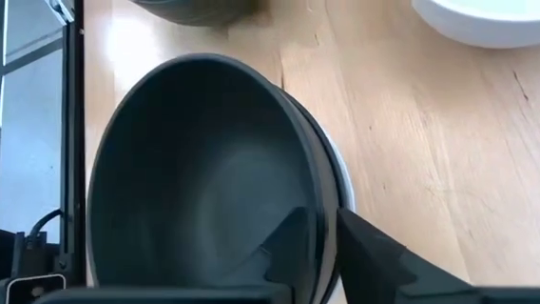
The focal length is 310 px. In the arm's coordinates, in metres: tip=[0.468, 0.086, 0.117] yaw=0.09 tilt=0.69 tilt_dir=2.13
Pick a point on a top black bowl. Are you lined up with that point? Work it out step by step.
Top black bowl: pixel (200, 181)
Going straight down, the gripper lands at: (370, 235)
Offset right in the picture: about -0.081 m
Offset up in the picture: about 0.027 m
Picture right, in the arm's axes = (cos(yaw), sin(yaw)) = (cos(0.09), sin(0.09)) = (0.996, 0.090)
Picture up, in the arm's axes = (-sin(yaw), cos(yaw)) = (-0.090, 0.996)
Move = offset right * picture right + offset up * picture up = -0.081 * (0.996, 0.090) + 0.027 * (-0.090, 0.996) = (-0.083, 0.020) m
New position = tip + move = (0.468, 0.086) + (-0.083, 0.020) = (0.385, 0.106) m
Distance to move = sqrt((-0.083)^2 + 0.020^2) = 0.085 m
Lined up (within 0.02 m)? 0.085 >= 0.02, so no
